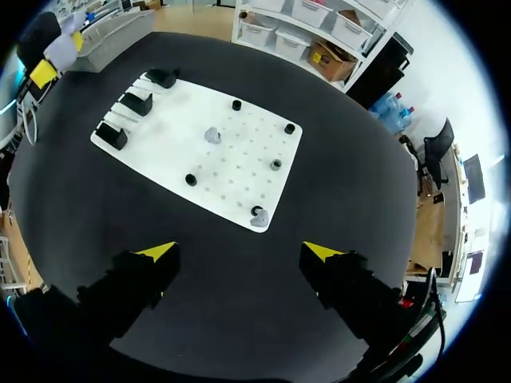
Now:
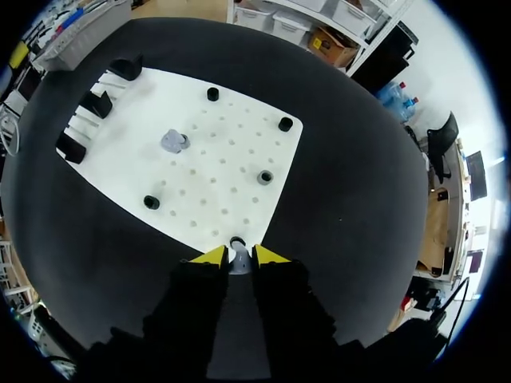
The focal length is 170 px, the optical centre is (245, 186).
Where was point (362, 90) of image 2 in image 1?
[352, 102]
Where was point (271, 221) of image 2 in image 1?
[281, 196]
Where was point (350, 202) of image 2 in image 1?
[342, 188]
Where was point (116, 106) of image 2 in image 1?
[154, 107]
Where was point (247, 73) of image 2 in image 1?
[260, 89]
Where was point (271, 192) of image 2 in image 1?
[281, 175]
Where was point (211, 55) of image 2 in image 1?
[231, 73]
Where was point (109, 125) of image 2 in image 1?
[150, 122]
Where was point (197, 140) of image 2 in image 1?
[226, 138]
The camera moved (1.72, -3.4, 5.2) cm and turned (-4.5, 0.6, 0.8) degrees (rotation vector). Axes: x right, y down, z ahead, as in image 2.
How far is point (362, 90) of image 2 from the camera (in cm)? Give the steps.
Same point in image 1: (352, 102)
Lens distortion: too large to triangulate
Depth ≈ 21.0 cm
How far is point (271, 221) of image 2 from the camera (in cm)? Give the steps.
Same point in image 1: (281, 196)
Lens distortion: small
Corrected for the turn = (281, 196) rotated by (4.5, -0.6, -0.8) degrees = (279, 182)
Shift in y = 182 - 221 = -39 px
Pixels from centre = 182 - 186 = -4 px
Depth = (focal length × move down - pixels from centre × move ahead) / shift = (170 × (-3.4) - (-4) × 5.2) / (-39) = (-578 - (-20.8)) / (-39) = -557.2 / (-39) = 14.3 cm
